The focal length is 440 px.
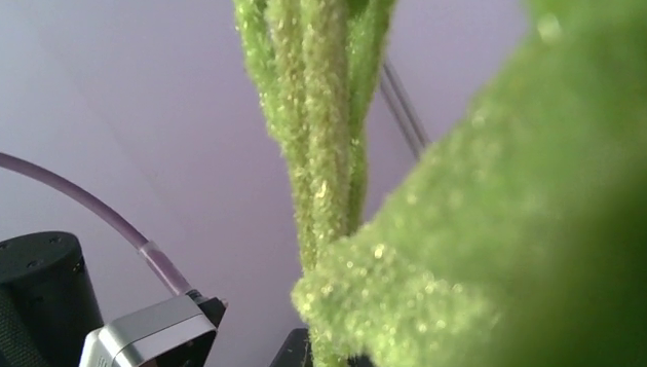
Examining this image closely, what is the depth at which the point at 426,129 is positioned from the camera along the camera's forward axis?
85.1cm

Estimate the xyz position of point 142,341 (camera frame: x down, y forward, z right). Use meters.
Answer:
(0.061, 0.169, -0.070)

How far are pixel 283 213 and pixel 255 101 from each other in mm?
191

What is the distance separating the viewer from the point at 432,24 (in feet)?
2.223

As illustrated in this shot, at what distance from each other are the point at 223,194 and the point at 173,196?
7.6 cm

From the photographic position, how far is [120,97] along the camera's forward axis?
612 mm

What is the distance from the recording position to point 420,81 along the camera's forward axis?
779mm

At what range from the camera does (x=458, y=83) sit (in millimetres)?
717

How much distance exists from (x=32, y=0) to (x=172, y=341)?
572mm

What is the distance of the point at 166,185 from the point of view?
65.1cm

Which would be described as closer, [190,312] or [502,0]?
[190,312]

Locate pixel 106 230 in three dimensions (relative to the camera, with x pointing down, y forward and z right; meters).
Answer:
(0.066, 0.615, -0.304)

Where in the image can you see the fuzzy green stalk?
(321, 150)

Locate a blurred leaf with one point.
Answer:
[588,203]

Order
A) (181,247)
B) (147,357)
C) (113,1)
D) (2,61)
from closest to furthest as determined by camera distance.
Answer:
1. (147,357)
2. (2,61)
3. (113,1)
4. (181,247)

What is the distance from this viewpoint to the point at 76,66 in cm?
58.5

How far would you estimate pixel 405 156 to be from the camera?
0.874m

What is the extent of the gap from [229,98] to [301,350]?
645 millimetres

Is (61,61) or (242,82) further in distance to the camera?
(242,82)
